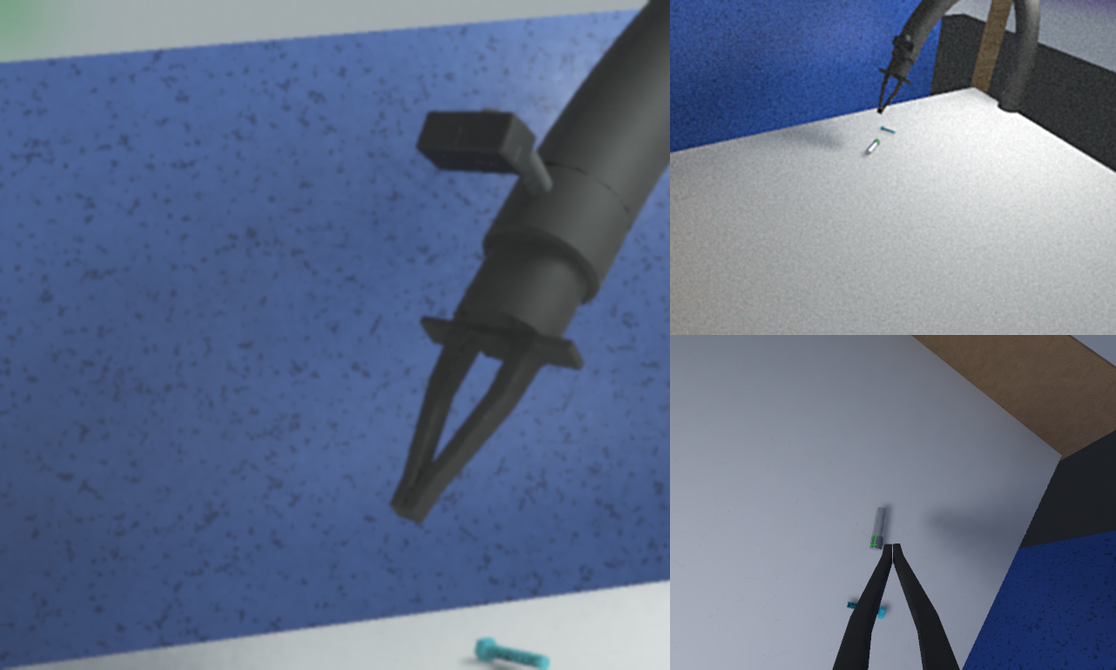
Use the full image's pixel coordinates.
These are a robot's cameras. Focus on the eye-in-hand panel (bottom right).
The battery at 878,529: less than 40 cm from camera? Write 1 for yes and 0 for no.
1
Less than 70 cm from the camera: is that where the surface at 979,561 is? Write 1 for yes and 0 for no.
1
Depth reading at the surface at 941,473? In centimetres, please. Reply in plain English.
Roughly 36 cm.
Is the separation between the surface at 1096,380 and the camera under 20 cm? Write 1 for yes and 0 for no.
0
